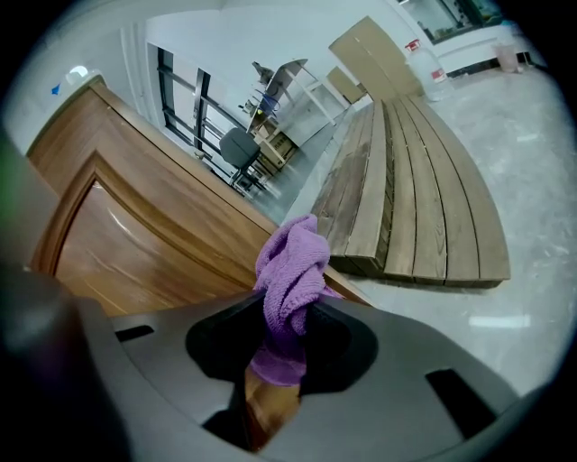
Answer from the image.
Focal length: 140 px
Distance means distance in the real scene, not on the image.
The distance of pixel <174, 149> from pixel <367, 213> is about 45.5cm.
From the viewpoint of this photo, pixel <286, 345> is 8.1cm away.
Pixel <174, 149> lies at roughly 8.1cm from the camera.
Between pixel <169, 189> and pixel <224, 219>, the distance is 4.7cm.
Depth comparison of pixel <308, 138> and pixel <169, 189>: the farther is pixel <308, 138>.
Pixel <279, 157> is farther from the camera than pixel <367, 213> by 156.5cm.
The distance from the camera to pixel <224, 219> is 10.0cm.
